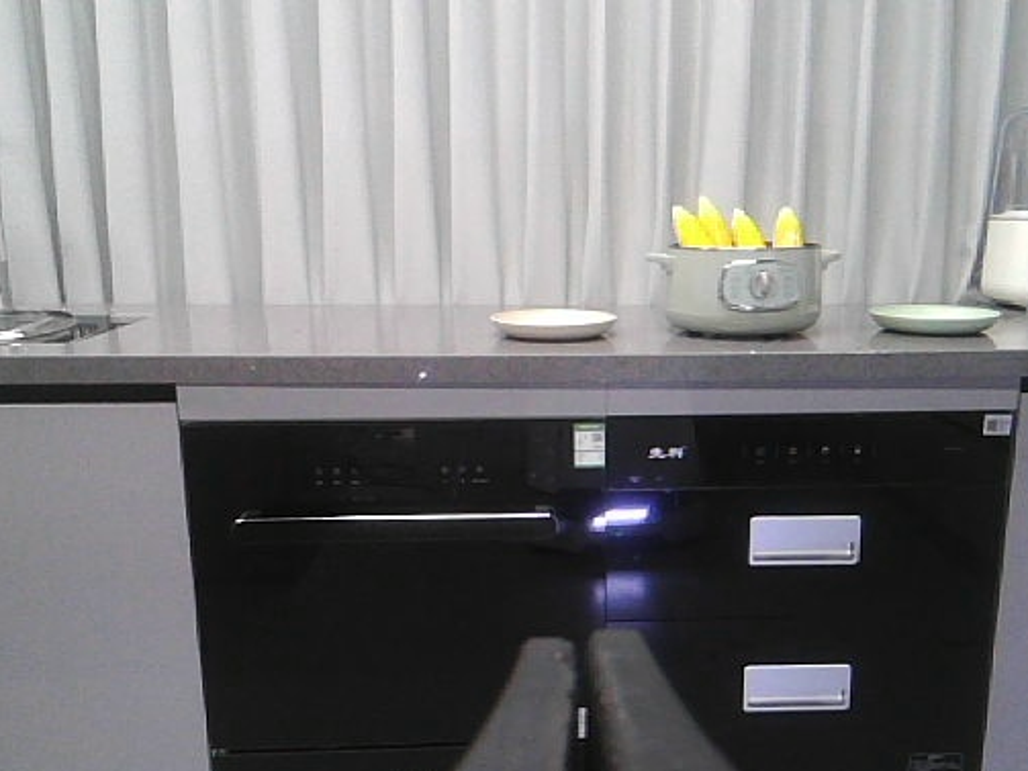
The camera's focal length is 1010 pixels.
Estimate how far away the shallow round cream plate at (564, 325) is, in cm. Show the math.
Actual size ≈ 17.2 cm
Opposite edges: (497, 325), (612, 325)
Size in the image = 612 - 497 = 115 px
Distance = focal length * actual size / size in the image = 1010 * 17.2 / 115 = 151.1 cm
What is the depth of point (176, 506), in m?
1.410
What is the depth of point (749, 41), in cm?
189.4
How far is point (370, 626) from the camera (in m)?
1.476
